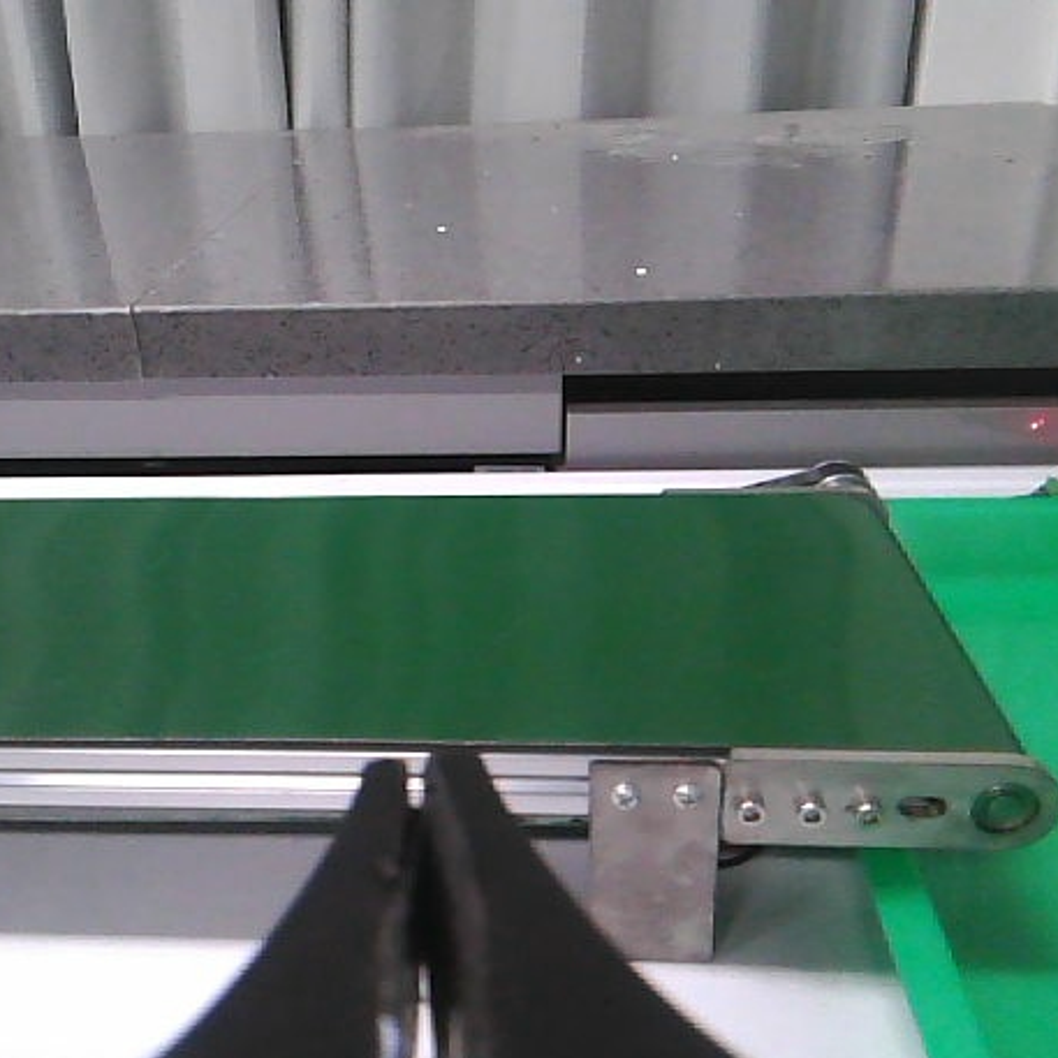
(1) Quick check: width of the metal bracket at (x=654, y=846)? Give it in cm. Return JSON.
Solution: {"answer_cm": 3.4}
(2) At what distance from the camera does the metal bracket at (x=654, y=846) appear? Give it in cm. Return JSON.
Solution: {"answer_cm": 30.9}
